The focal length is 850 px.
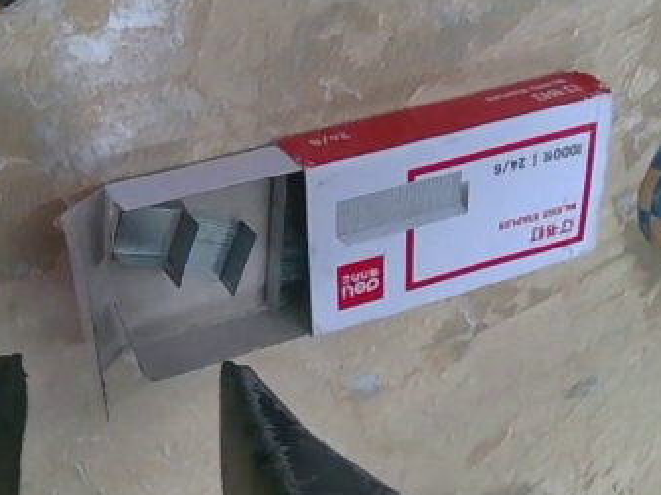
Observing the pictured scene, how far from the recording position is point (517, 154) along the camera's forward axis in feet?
0.57

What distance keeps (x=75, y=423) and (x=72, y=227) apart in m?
0.05

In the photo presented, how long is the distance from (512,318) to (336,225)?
0.239 ft

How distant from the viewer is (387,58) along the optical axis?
6.62 inches

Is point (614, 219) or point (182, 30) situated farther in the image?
point (614, 219)

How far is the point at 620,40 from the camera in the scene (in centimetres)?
19.4

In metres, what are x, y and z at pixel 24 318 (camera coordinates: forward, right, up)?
(0.155, -0.058, -0.014)

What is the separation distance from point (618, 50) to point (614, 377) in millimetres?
94

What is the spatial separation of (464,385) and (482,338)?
0.54 inches

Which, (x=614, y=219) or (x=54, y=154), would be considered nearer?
(x=54, y=154)

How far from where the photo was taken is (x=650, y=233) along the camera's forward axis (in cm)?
22.1

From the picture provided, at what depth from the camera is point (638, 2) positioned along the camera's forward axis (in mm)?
191

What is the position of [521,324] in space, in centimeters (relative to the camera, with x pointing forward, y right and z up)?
(22.0, 4.5, -1.9)

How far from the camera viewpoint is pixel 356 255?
16.6cm

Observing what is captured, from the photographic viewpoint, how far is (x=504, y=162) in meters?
0.17

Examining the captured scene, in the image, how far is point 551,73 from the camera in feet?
0.61

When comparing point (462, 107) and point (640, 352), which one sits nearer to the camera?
point (462, 107)

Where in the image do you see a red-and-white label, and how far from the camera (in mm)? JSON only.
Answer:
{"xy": [452, 204], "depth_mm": 172}
